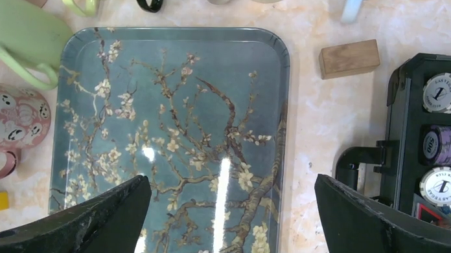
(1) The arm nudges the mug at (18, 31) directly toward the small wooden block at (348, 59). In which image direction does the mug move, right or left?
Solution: right
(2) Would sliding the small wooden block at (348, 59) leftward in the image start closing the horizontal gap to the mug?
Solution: yes
